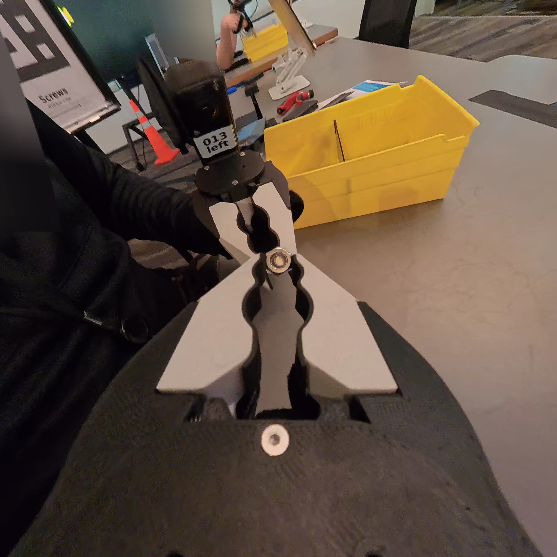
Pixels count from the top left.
**What's the depth of the yellow bin at 367,168 in this frame in inches? Answer in a sentence.**
The camera sees the yellow bin at 367,168 at a depth of 12.0 in.

**The spot at pixel 360,503 and the nut at 278,261: distance in inches? Answer in a sentence.**
The segment joining the spot at pixel 360,503 and the nut at 278,261 has a length of 4.8 in.

**How far is the nut at 278,261 from where the picture was taken in inches? Answer in a sentence.**
From the lens, the nut at 278,261 is about 6.0 in away.

